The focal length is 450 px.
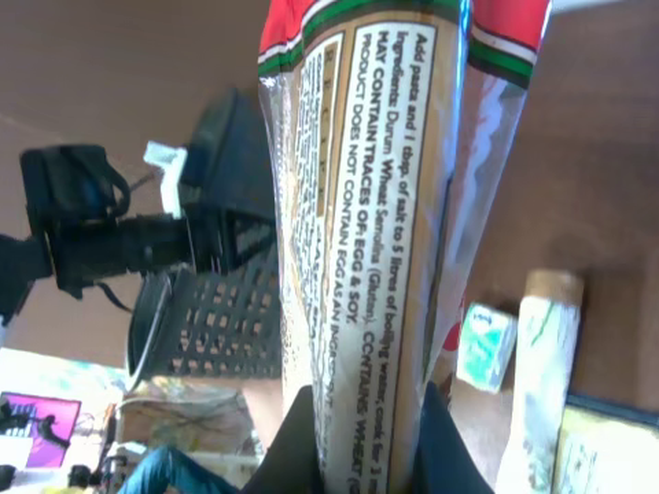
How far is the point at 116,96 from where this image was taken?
867mm

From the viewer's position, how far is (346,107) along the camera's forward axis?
2.40 inches

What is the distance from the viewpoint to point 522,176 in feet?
1.572

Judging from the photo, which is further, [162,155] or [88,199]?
[162,155]

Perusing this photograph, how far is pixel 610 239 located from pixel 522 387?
0.498 feet

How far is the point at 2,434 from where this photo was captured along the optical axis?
226.2cm

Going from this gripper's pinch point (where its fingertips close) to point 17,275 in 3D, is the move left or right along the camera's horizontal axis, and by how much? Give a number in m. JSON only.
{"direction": "left", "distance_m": 0.275}

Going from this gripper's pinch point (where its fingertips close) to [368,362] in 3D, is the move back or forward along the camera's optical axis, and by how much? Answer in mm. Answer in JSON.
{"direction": "back", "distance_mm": 35}

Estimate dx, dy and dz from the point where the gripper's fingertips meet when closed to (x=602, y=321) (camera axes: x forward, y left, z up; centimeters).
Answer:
(26.1, -22.2, -2.8)

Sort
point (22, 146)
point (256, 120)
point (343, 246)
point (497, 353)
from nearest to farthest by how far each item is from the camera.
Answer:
point (343, 246) < point (497, 353) < point (256, 120) < point (22, 146)

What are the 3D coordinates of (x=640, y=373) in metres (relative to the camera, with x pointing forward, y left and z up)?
(0.319, -0.237, -0.097)

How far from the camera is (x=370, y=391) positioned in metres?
0.060

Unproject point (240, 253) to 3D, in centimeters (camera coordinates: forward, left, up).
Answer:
(48.8, 9.4, -0.7)

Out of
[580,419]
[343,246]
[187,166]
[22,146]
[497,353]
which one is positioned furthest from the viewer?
[22,146]

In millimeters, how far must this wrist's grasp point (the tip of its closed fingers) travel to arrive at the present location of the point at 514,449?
325

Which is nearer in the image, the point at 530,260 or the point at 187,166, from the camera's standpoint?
the point at 530,260

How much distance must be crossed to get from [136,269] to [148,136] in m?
0.531

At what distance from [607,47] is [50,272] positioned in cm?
57.8

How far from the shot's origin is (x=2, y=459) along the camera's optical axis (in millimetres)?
2255

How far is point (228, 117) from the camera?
0.570 m

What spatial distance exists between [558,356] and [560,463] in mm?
86

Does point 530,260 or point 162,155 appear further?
point 162,155

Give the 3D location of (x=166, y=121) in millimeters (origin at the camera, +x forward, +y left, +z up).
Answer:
(903, 319, 248)

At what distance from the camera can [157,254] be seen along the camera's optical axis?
0.461 metres

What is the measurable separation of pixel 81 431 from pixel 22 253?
2422mm

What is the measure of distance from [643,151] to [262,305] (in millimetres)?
496

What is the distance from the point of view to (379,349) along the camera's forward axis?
0.196 feet
